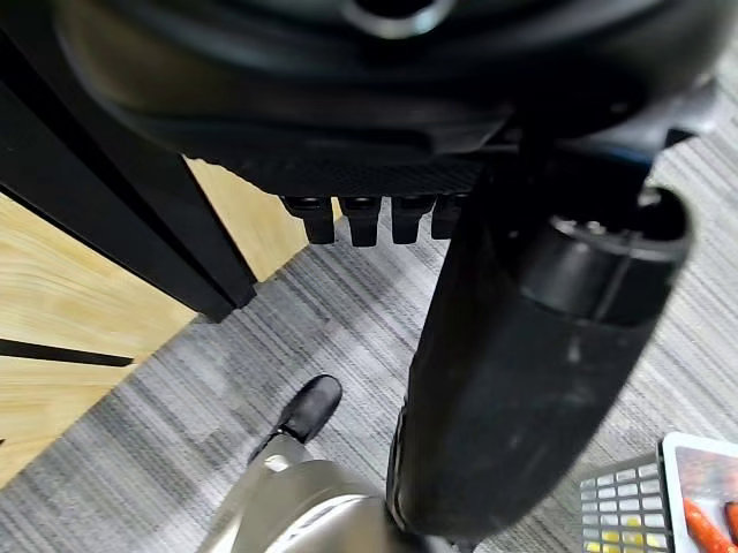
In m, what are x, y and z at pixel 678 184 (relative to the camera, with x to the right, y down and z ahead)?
(0.703, -0.257, 0.849)

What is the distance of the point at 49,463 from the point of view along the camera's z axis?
22.28 inches

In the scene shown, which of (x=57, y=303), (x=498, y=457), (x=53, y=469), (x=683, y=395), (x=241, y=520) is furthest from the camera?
(x=683, y=395)

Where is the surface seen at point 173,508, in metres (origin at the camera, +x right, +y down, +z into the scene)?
(-0.350, 0.356, 0.575)

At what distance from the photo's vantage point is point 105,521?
562 mm

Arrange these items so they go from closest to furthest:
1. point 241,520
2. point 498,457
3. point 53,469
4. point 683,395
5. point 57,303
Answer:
point 498,457 → point 241,520 → point 57,303 → point 53,469 → point 683,395

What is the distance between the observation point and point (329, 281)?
0.671 meters

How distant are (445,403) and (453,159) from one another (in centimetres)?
4.2

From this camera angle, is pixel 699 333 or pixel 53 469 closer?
pixel 53 469

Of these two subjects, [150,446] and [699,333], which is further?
[699,333]

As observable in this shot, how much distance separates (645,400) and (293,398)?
2.217ft

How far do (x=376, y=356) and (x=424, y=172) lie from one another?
60.3 centimetres

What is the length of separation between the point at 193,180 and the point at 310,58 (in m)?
0.301

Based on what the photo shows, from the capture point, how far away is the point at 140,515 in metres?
0.569

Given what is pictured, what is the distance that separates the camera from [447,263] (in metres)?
0.063

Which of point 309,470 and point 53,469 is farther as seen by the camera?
point 53,469

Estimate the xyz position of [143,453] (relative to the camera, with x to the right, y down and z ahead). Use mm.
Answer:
(-406, 270, 585)

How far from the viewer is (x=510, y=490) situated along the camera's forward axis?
6.9 cm

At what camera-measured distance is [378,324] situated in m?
0.666

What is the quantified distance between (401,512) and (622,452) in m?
0.759

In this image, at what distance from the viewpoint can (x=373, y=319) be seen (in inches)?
26.24

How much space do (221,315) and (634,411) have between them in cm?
78.8

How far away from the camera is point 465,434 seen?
0.207 feet
